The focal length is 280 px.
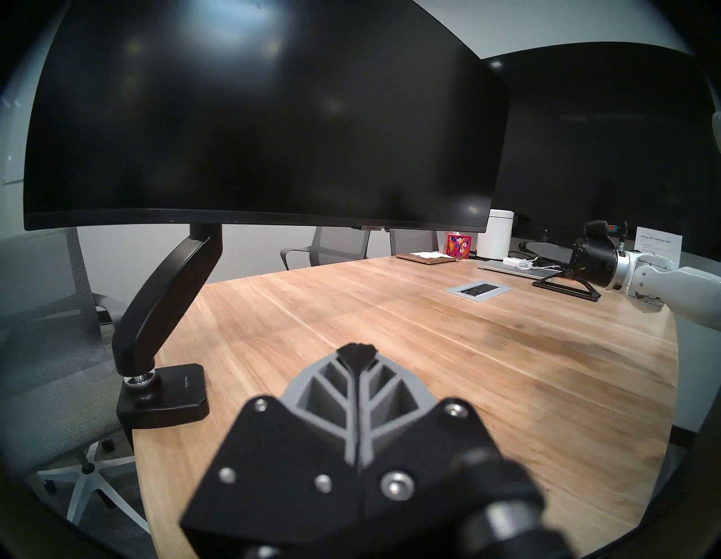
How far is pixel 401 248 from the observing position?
60.62 inches

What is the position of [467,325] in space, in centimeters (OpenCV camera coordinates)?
(24.0, 10.5, 59.4)

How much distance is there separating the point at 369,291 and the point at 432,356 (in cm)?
36.2

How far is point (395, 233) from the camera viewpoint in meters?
1.498

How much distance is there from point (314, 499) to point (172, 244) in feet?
8.646

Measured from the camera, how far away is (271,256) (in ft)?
8.980

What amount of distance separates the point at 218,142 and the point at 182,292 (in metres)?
0.192

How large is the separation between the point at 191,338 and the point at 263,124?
40.2cm

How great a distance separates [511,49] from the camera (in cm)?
135.2

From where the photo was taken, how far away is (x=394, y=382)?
94 millimetres

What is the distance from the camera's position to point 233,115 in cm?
24.4

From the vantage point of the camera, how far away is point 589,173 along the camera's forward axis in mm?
1118

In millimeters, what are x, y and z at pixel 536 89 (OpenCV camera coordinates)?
(922, -980, 1217)

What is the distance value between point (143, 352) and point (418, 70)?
54.1 cm

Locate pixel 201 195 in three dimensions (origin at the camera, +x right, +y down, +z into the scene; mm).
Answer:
(-150, -79, 247)

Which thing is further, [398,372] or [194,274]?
[194,274]

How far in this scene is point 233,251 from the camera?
2491 millimetres

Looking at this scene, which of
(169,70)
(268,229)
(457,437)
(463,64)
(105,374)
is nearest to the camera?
(457,437)

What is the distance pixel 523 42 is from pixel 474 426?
2.082 metres

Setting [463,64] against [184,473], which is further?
[463,64]

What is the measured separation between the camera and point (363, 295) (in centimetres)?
76.5

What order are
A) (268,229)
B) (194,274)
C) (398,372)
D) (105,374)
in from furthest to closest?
(268,229), (105,374), (194,274), (398,372)

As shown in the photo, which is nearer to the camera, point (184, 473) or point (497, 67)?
point (184, 473)
